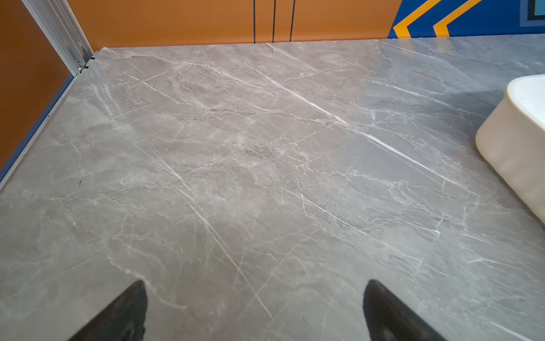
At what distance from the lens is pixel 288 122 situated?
0.962 feet

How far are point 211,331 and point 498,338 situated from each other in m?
0.21

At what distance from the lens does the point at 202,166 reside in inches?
9.68

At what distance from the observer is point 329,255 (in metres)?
0.20

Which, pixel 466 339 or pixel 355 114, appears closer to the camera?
pixel 466 339

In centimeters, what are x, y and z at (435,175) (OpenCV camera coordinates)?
(17.6, 0.5, 25.5)

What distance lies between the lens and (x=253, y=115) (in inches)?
11.74

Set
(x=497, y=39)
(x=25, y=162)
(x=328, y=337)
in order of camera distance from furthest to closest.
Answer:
(x=497, y=39) > (x=25, y=162) > (x=328, y=337)

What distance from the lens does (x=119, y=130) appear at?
272mm

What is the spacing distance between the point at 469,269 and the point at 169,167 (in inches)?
11.62

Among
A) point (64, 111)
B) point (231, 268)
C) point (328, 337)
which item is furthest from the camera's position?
point (64, 111)

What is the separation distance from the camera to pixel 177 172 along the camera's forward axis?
239 millimetres

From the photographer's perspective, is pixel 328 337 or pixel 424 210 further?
pixel 424 210

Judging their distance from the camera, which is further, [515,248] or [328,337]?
[515,248]

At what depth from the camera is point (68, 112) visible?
28.9 centimetres

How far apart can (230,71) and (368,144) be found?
234 mm

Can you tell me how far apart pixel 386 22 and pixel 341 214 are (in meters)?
0.42

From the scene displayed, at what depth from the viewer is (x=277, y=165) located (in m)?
0.25

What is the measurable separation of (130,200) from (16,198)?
0.12 metres

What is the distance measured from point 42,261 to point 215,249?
0.15m

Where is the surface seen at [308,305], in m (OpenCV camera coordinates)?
(0.027, 0.097, 0.178)

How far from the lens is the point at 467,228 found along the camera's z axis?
0.728ft

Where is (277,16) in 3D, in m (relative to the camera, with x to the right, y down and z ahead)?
(0.009, -0.271, 0.419)
